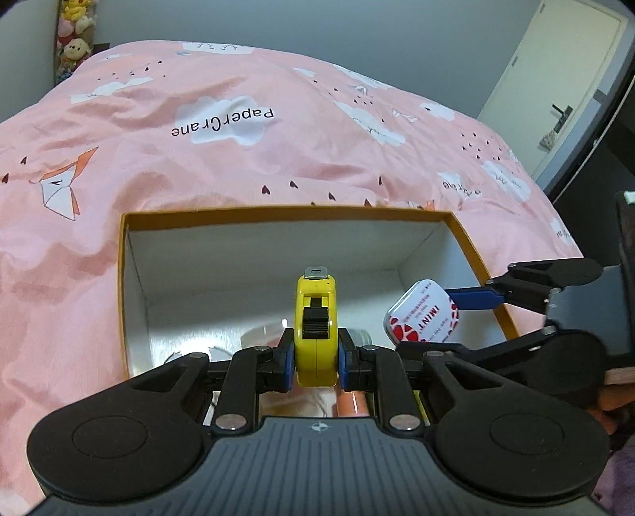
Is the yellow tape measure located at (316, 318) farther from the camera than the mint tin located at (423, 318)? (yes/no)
no
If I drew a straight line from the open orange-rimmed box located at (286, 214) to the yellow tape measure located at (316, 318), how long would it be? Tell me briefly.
Somewhere around 96 millimeters.
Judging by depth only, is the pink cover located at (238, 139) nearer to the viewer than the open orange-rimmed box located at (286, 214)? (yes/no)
no
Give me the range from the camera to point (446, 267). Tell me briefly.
About 299 millimeters.
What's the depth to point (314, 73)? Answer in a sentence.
That's 785 millimeters.
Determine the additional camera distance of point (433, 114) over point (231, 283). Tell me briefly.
Around 692 millimeters deeper.
